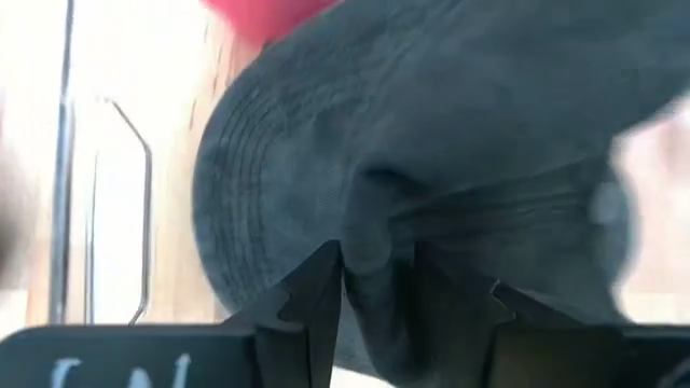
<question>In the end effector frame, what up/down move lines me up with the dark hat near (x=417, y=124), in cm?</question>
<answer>4.0 up</answer>
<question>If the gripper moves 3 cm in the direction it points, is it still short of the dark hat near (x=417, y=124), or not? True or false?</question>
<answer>false</answer>
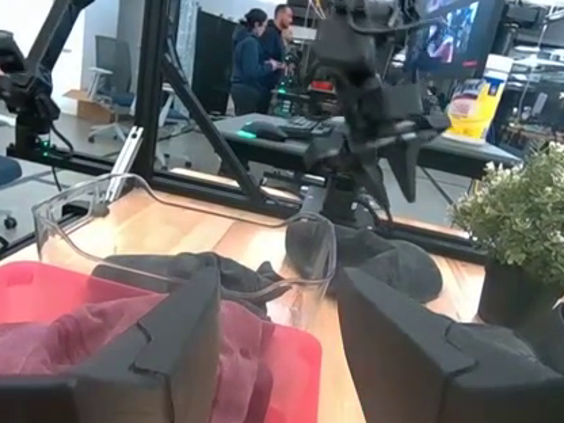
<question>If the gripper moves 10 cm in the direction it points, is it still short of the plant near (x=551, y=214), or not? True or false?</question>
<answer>true</answer>
